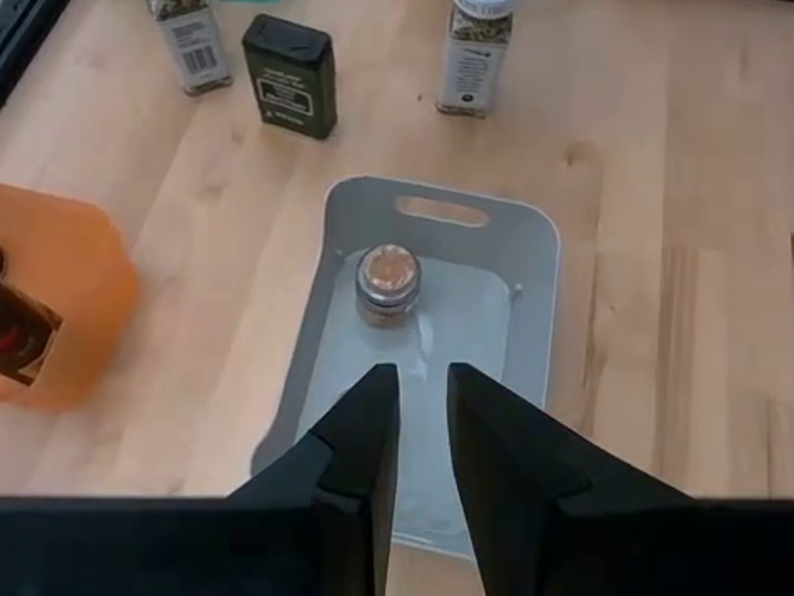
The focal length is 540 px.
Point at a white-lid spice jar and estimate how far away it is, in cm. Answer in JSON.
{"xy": [461, 89], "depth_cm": 41.1}
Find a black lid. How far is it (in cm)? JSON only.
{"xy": [281, 37], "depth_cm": 36.0}
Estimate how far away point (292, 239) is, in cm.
39.7
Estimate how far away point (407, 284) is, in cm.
31.6
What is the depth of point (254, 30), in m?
0.363
